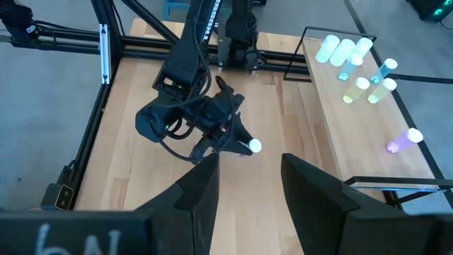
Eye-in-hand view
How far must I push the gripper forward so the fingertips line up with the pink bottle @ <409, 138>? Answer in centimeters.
Approximately 28.4 cm

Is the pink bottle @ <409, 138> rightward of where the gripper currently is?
Yes

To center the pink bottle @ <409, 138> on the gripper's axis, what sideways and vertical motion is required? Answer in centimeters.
33.0 cm to the right; 11.3 cm down

